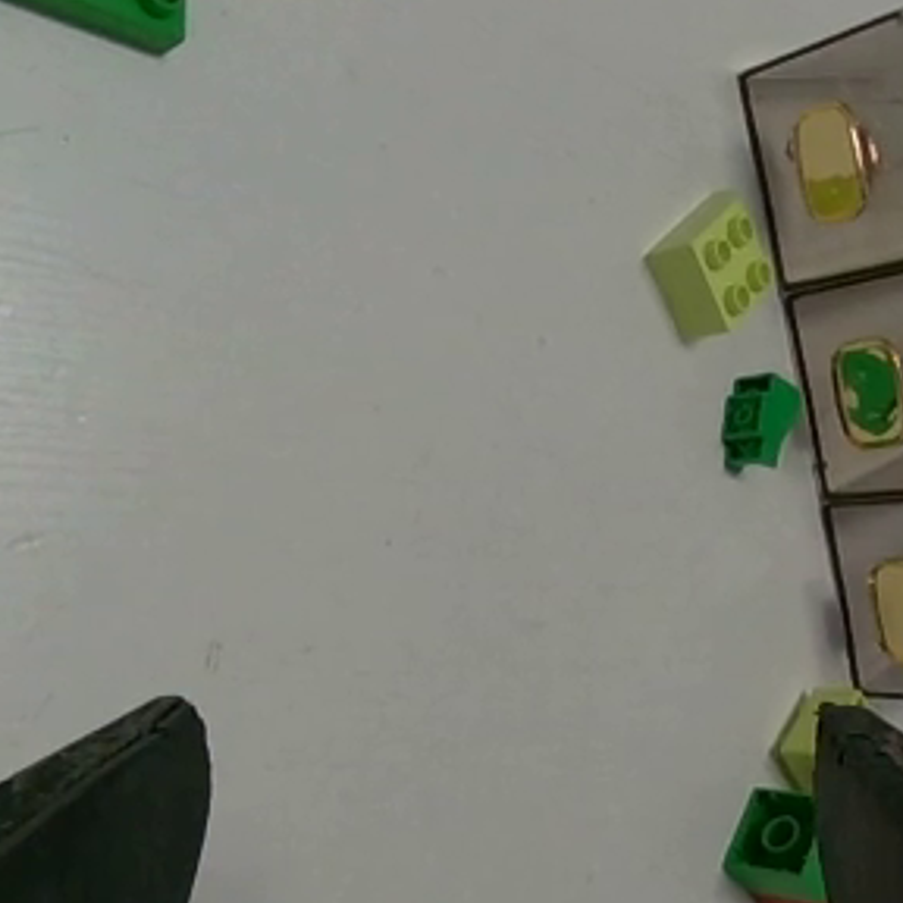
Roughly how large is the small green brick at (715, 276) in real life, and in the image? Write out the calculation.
Actual size ≈ 3.6 cm
Edges: (686, 218), (737, 319)
Size in pixels = √((737 − 686)² + (319 − 218)²) = 113 px
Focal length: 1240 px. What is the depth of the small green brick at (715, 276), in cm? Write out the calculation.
Depth = focal length × actual size ÷ size in pixels = 1240 × 3.6 ÷ 113 = 39.5 cm
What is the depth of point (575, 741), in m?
0.365
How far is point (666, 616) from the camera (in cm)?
39.8
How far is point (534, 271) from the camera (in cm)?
35.7
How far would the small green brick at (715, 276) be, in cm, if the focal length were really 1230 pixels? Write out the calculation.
Depth = focal length × actual size ÷ size in pixels = 1230 × 3.6 ÷ 113 = 39.2 cm
